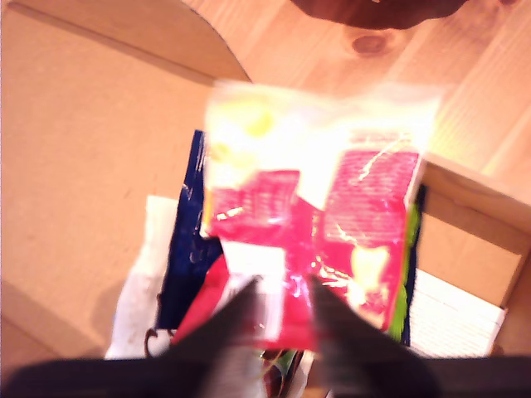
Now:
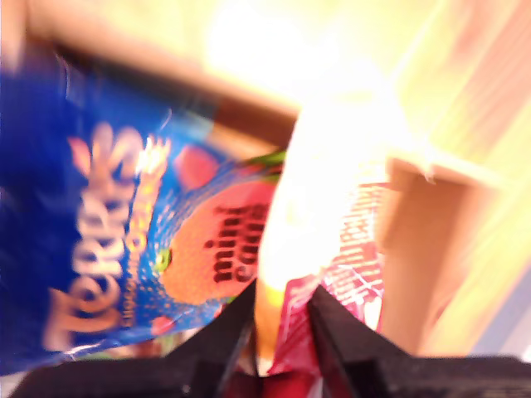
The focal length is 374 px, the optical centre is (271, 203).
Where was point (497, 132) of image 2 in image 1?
out of view
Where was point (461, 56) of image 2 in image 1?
out of view
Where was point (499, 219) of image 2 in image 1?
out of view
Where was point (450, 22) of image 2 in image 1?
out of view
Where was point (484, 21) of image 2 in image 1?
out of view
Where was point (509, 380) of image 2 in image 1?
on the gripper
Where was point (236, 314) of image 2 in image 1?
on the gripper
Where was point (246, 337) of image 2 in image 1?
on the gripper
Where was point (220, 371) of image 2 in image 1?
on the gripper
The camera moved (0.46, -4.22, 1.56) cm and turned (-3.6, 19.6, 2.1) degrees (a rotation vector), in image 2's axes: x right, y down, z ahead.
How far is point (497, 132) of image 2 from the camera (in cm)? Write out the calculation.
Same point in image 1: out of view, so can't triangulate
Depth by eye ≈ 31.0 cm
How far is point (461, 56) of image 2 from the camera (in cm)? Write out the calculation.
Same point in image 1: out of view, so can't triangulate
Depth by eye ≈ 29.8 cm
